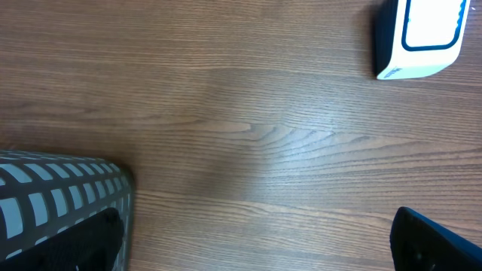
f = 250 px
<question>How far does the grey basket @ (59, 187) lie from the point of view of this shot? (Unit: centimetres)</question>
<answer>20.6 cm</answer>
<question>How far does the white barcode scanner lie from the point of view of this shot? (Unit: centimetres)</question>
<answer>31.0 cm</answer>
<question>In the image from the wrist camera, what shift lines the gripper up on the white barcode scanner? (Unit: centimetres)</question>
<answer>22.7 cm to the right and 6.4 cm up</answer>
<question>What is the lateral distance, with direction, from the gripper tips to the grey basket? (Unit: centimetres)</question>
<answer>15.5 cm to the left</answer>
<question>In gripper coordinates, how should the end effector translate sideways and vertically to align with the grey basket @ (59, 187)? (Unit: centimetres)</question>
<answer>15.5 cm to the left and 5.8 cm down</answer>
